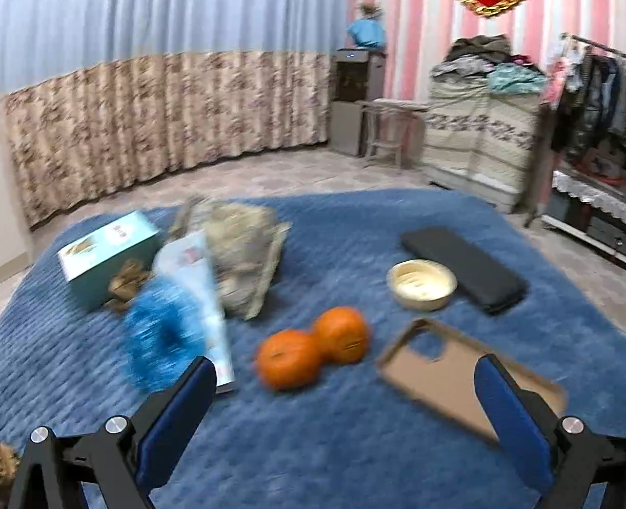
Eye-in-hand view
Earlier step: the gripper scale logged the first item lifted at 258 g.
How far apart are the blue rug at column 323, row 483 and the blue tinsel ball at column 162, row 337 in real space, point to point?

13.9 centimeters

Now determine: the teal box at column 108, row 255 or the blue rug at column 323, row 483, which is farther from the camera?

The teal box

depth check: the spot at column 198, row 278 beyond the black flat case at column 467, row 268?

No

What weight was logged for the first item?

The first item was logged at 258 g.

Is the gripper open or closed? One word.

Open

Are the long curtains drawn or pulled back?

Drawn across

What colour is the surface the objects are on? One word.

Blue

